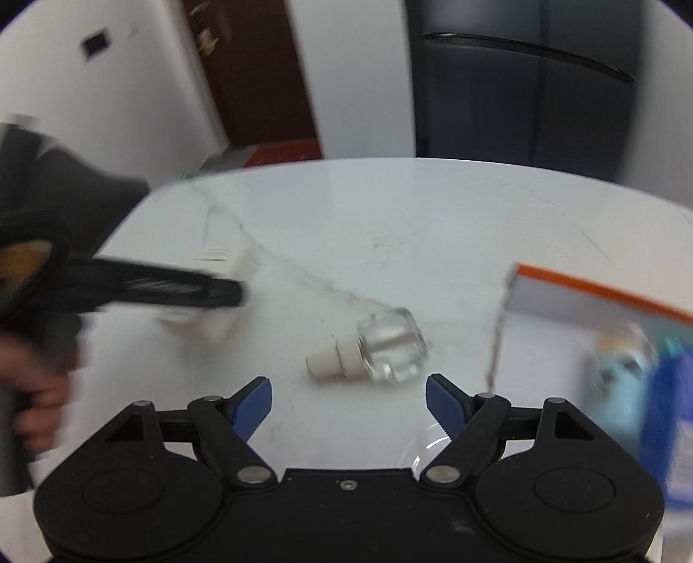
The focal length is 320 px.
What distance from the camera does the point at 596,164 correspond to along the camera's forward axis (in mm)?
845

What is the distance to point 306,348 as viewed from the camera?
0.765 feet

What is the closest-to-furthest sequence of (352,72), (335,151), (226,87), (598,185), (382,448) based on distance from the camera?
(382,448)
(598,185)
(352,72)
(335,151)
(226,87)

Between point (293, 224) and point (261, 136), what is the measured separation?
199.7 cm

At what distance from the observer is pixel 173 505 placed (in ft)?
0.144

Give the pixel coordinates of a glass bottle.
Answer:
[385,344]

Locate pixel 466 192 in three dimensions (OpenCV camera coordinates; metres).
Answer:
(0.128, -0.122, 0.314)

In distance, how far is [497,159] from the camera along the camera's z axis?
976 millimetres

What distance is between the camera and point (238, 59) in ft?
4.861

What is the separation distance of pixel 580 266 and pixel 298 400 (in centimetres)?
26.1

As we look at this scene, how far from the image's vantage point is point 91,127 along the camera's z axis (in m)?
1.025

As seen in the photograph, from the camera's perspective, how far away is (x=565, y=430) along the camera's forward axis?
0.072 metres

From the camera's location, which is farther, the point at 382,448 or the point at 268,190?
the point at 268,190

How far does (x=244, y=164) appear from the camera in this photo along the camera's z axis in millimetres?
1864

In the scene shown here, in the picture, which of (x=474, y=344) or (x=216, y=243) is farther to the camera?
(x=216, y=243)

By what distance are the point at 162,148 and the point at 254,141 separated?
0.664 meters

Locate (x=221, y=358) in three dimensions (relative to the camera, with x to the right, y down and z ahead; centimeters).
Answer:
(-9.7, 4.0, 24.2)

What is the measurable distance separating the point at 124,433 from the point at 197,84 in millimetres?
2275
